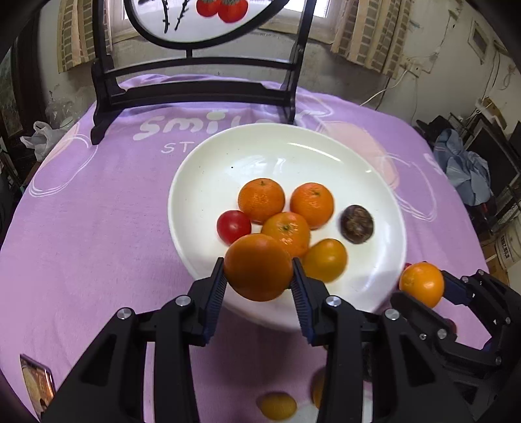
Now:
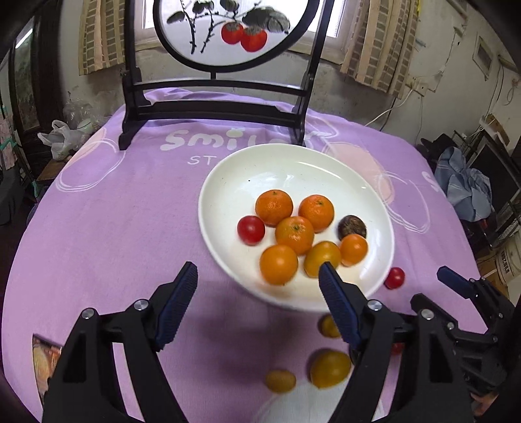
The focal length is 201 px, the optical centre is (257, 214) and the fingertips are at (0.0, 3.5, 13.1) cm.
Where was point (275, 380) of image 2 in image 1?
[271, 407]
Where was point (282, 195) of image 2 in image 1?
[271, 185]
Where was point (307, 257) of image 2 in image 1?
[305, 262]
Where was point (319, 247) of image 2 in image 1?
[320, 247]
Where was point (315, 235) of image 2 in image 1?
[312, 233]
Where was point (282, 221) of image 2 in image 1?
[270, 218]
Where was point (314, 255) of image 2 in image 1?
[314, 258]
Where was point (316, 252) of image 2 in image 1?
[317, 254]
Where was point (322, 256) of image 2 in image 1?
[325, 258]
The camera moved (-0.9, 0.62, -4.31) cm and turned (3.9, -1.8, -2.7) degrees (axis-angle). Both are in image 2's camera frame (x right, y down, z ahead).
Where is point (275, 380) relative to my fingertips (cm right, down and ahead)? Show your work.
Match in image 1: (271, 407)
Lens distortion: too large to triangulate
Depth by eye ~ 12.8 cm
Right of the camera ~ 1.6 cm
Down from the camera ~ 14.3 cm
Offset = (right, down, depth) - fingertips = (1.6, 14.3, 12.8) - (0.0, 3.5, 13.1) = (1.6, 10.8, -0.3) cm
Between the fingers? no
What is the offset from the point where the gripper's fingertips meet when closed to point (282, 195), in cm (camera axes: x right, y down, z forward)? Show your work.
Match in image 1: (271, 185)
Lens distortion: small
Without the rotation = (271, 185) rotated by (-3.9, 1.8, 2.7) degrees = (278, 200)
Disparity in y = 200 - 195 = 5 px, too small to triangulate
Depth by eye ~ 22.6 cm
Right of the camera = (x - centre x) * depth / focal length = (282 - 257) * 22.6 / 201 = 2.8 cm
Down from the camera = (y - centre y) * depth / focal length = (195 - 214) * 22.6 / 201 = -2.1 cm
Offset = (right, down, depth) - fingertips = (2.8, -2.1, 22.6) - (0.0, 3.5, 13.1) = (2.8, -5.6, 9.5) cm
Between the fingers? no
